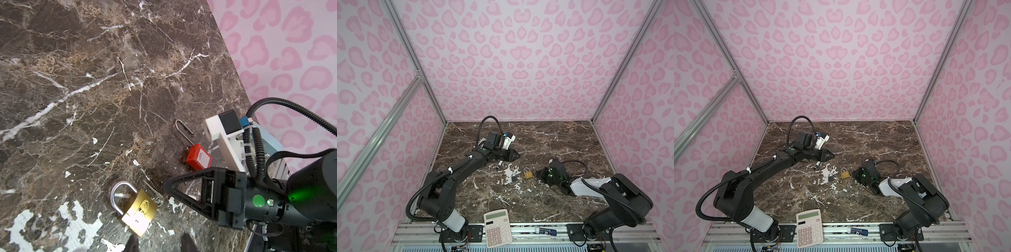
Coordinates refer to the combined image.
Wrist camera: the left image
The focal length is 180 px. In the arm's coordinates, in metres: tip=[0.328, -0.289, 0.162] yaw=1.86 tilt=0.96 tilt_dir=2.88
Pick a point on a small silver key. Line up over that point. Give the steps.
Small silver key: at (114, 251)
Going straight down, the gripper lands at: (79, 221)
Error right in the image ≈ 0.047 m
Error up in the image ≈ -0.036 m
Image right, in the arm's axes = (cos(yaw), sin(yaw)) = (cos(1.86), sin(1.86)) = (-0.285, 0.958)
Image up, in the arm's axes = (-sin(yaw), cos(yaw)) = (-0.958, -0.285)
Move = error right × image right + error up × image up = 0.047 × (-0.285, 0.958) + (-0.036) × (-0.958, -0.285) = (0.021, 0.055) m
Goal = tip + move = (0.328, -0.289) + (0.021, 0.055) = (0.349, -0.234) m
Distance to move = √(0.021² + 0.055²) = 0.059 m
Already lined up (within 0.02 m)? 0.059 ≥ 0.02, so no
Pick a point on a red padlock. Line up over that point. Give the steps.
Red padlock: at (199, 158)
Going straight down, the gripper lands at: (79, 221)
Error right in the image ≈ 0.195 m
Error up in the image ≈ 0.093 m
Image right, in the arm's axes = (cos(yaw), sin(yaw)) = (cos(1.86), sin(1.86)) = (-0.285, 0.958)
Image up, in the arm's axes = (-sin(yaw), cos(yaw)) = (-0.958, -0.285)
Move = error right × image right + error up × image up = 0.195 × (-0.285, 0.958) + 0.093 × (-0.958, -0.285) = (-0.145, 0.160) m
Goal = tip + move = (0.328, -0.289) + (-0.145, 0.160) = (0.183, -0.129) m
Distance to move = √((-0.145)² + 0.160²) = 0.216 m
Already lined up (within 0.02 m)? 0.216 ≥ 0.02, so no
